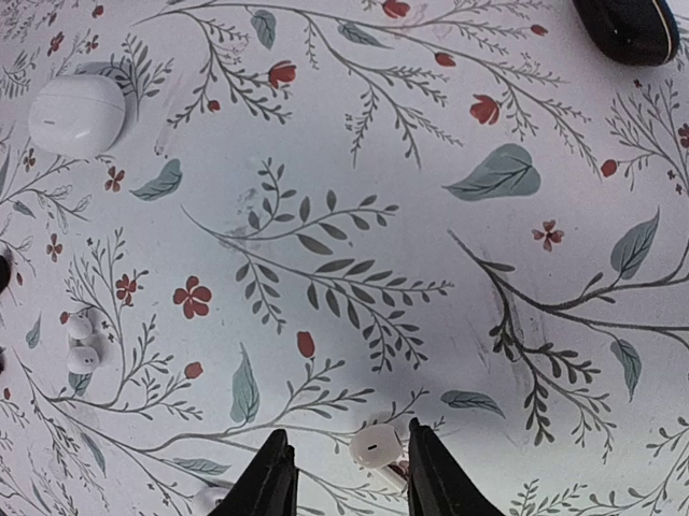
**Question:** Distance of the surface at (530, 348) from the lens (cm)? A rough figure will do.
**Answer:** The surface at (530, 348) sits about 11 cm away.

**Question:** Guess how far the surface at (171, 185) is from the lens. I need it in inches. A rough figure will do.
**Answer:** Maybe 5 in.

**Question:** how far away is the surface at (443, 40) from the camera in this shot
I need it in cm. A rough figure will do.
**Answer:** 12 cm from the camera.

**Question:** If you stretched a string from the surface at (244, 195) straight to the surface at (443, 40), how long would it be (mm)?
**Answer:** About 95 mm apart.

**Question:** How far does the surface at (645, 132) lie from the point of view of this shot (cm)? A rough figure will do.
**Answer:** 11 cm from the camera.

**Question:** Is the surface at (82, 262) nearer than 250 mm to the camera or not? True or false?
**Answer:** true

